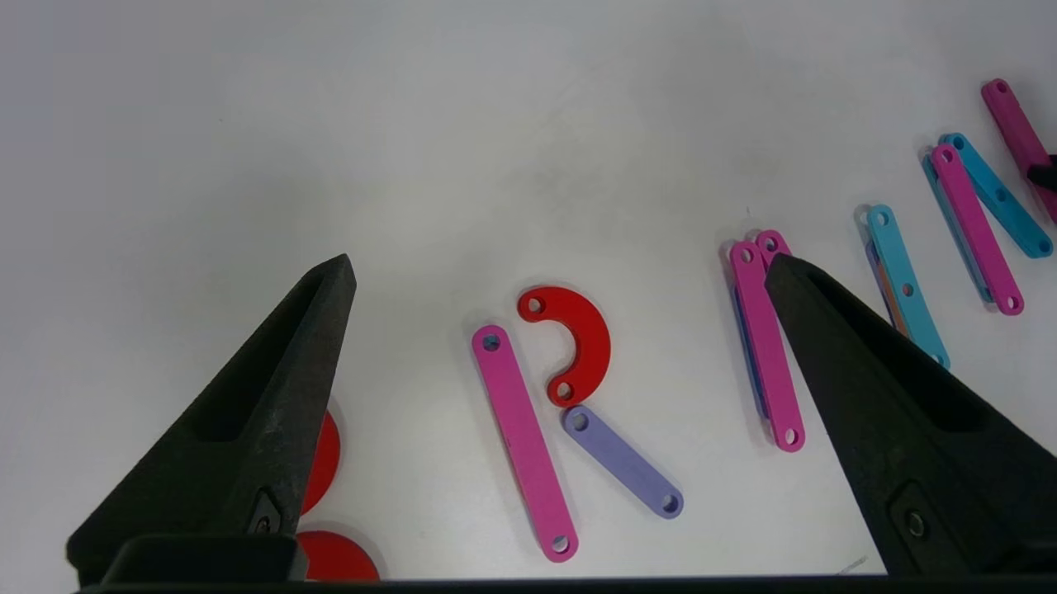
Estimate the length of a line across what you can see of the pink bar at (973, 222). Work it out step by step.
True span ≈ 12.8 cm
Opposite edges: (939, 146), (1014, 314)
Apparent span = √((1014 - 939)² + (314 - 146)²) = 184 px
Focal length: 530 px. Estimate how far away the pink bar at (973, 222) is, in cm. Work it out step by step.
Distance = focal length · true span / apparent span = 530 · 12.8 / 184 = 36.9 cm
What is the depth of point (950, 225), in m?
0.380
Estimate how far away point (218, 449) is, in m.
0.073
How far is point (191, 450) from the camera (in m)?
0.073
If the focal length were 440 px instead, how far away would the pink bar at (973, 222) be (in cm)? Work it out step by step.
Distance = focal length · true span / apparent span = 440 · 12.8 / 184 = 30.6 cm
